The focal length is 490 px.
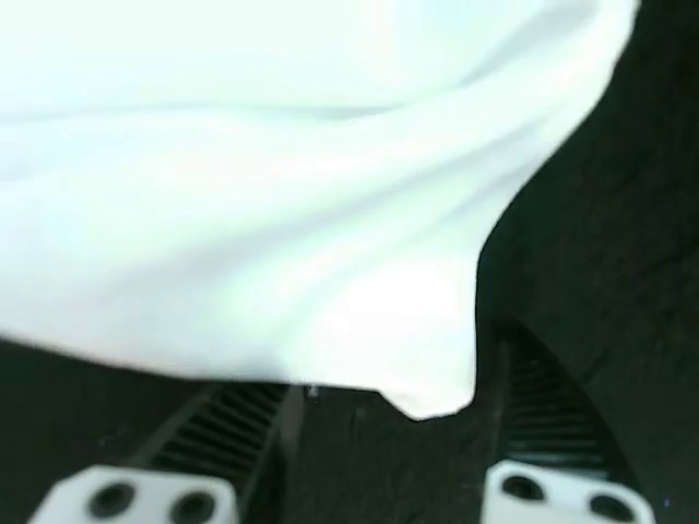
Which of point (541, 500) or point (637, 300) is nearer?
point (541, 500)

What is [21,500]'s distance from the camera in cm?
15.9

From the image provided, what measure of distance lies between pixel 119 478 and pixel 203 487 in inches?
0.52

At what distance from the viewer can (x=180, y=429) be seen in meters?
0.091

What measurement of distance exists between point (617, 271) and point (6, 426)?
6.75 inches

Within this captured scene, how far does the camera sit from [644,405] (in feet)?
0.440

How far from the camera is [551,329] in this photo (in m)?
0.124

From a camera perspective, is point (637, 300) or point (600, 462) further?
point (637, 300)

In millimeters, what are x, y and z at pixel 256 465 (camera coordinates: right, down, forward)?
(-18, 35, 86)

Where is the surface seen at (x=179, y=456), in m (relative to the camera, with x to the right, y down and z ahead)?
(-0.031, 0.034, 0.086)

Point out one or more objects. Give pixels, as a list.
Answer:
- shirt (274, 164)

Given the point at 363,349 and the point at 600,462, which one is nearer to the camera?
the point at 600,462

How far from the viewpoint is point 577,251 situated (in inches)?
4.51

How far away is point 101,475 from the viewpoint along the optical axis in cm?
7.6

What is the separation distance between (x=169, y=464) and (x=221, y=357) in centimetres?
3.7

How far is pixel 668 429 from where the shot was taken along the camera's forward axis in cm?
13.8

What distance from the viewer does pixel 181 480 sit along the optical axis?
0.076m
